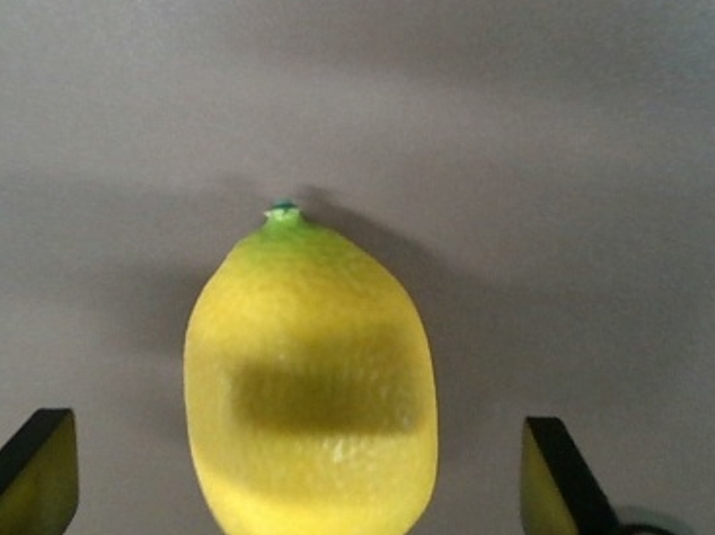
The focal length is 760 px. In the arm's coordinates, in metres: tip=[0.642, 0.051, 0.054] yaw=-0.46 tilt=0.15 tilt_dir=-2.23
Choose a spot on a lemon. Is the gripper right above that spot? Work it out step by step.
Lemon: at (311, 399)
Where the gripper would land: (300, 452)
Offset right in the picture ≈ 0.002 m
Offset up in the picture ≈ 0.013 m
Picture right, in the arm's axes = (cos(yaw), sin(yaw)) = (cos(-0.46), sin(-0.46)) = (0.896, -0.444)
Picture up, in the arm's axes = (-sin(yaw), cos(yaw)) = (0.444, 0.896)
Move = offset right · picture right + offset up · picture up = 0.002 · (0.896, -0.444) + 0.013 · (0.444, 0.896) = (0.008, 0.011) m
Target = tip + move = (0.642, 0.051) + (0.008, 0.011) = (0.650, 0.062) m
Distance to move = √(0.008² + 0.011²) = 0.014 m
Lined up (within 0.02 m)? 0.014 < 0.02, so yes
